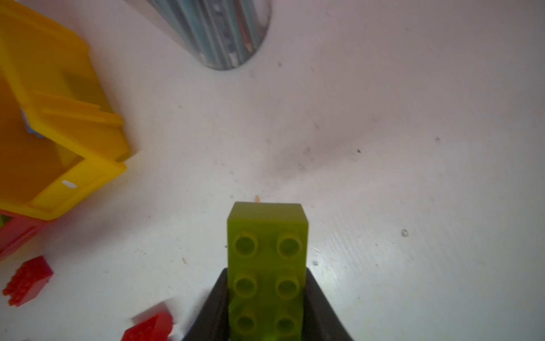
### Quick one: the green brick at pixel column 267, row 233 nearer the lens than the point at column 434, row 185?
yes

